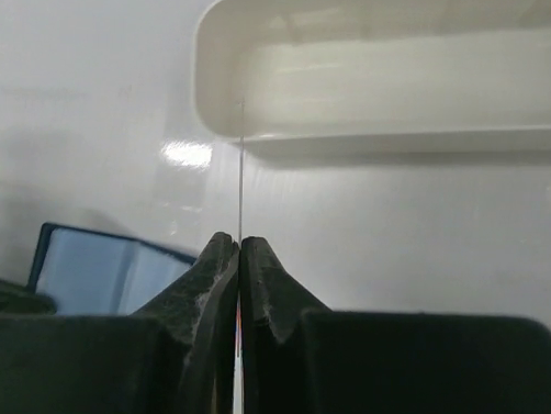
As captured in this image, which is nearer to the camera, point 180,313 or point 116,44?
point 180,313

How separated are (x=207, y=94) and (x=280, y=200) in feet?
0.333

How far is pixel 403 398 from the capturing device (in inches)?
1.21

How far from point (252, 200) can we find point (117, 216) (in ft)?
0.408

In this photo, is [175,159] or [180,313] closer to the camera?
[180,313]

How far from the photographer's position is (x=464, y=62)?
32.2cm

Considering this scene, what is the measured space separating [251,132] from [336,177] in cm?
7.8

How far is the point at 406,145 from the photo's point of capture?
31.2 centimetres

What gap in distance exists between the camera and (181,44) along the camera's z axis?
37.0 cm

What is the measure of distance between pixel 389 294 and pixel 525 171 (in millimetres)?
131

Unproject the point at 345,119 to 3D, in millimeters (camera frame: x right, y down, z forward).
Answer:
(54, -69, 338)

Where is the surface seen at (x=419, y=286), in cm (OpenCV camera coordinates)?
(10.6, 5.8, 32.7)

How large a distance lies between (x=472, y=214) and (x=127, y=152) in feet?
0.936

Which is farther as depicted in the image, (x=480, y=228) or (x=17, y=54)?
(x=17, y=54)

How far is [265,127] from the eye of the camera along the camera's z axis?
1.154ft

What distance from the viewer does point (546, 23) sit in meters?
0.312

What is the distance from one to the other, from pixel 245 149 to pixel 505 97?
0.196 metres

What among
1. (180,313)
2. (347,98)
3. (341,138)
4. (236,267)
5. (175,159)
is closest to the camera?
(180,313)

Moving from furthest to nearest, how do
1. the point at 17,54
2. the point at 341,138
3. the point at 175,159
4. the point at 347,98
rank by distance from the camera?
the point at 17,54
the point at 175,159
the point at 347,98
the point at 341,138

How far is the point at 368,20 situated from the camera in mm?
306

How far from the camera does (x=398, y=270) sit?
0.330 meters

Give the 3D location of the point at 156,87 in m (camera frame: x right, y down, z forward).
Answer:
(-0.106, -0.107, 0.373)

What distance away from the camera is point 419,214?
0.328m
